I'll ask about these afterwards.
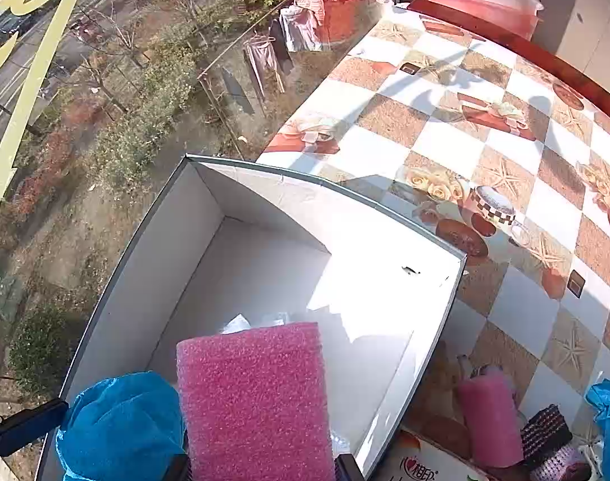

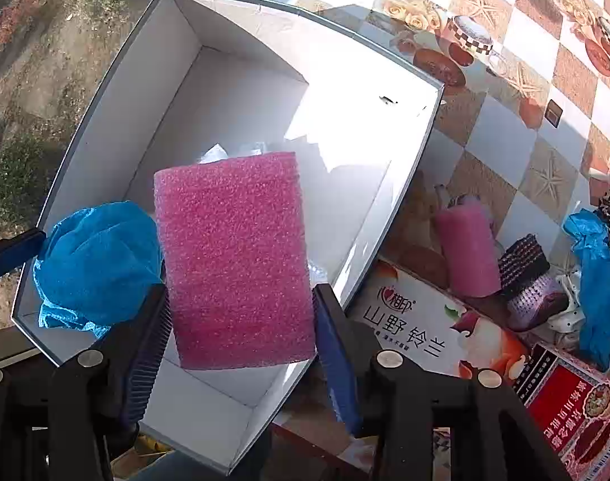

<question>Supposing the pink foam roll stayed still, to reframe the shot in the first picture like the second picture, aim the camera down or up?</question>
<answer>Down</answer>
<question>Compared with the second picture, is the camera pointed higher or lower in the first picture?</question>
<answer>Higher</answer>
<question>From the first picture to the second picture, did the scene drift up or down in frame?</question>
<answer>Up</answer>
